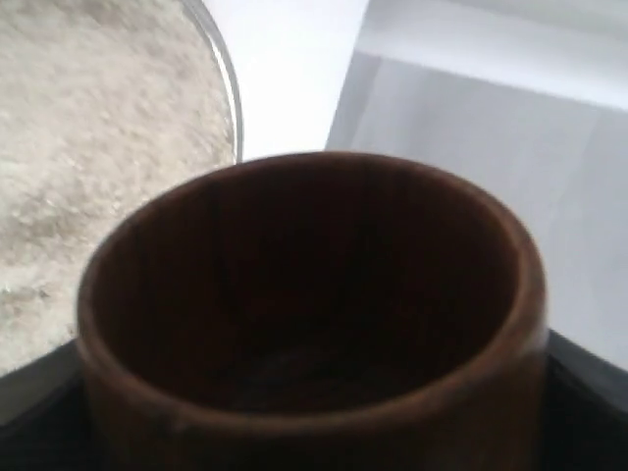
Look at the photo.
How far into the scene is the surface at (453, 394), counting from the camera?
around 59mm
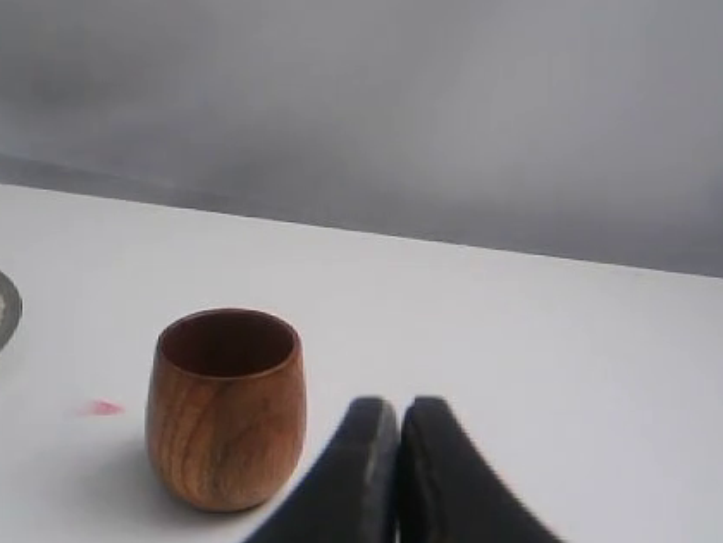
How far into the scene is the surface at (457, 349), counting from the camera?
around 561mm
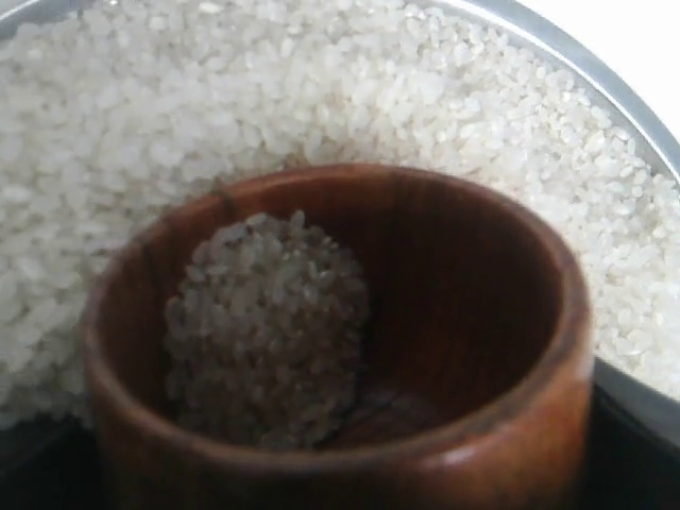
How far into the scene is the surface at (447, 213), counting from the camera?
around 102mm
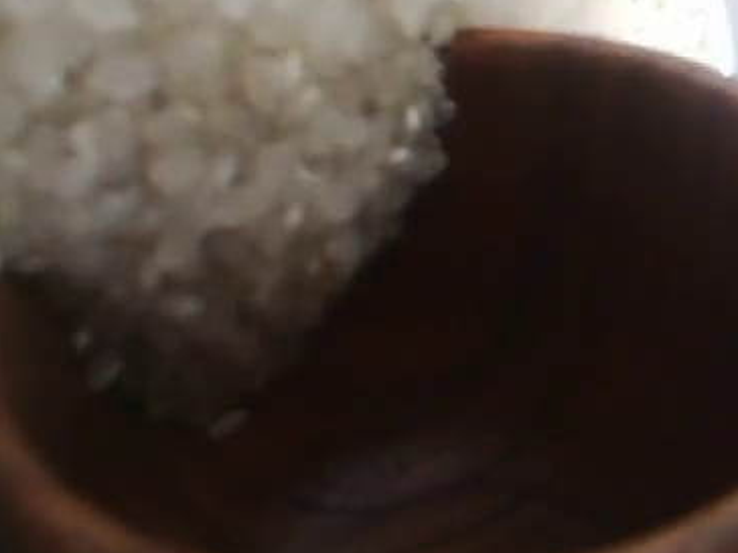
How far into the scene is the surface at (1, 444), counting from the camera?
around 74mm
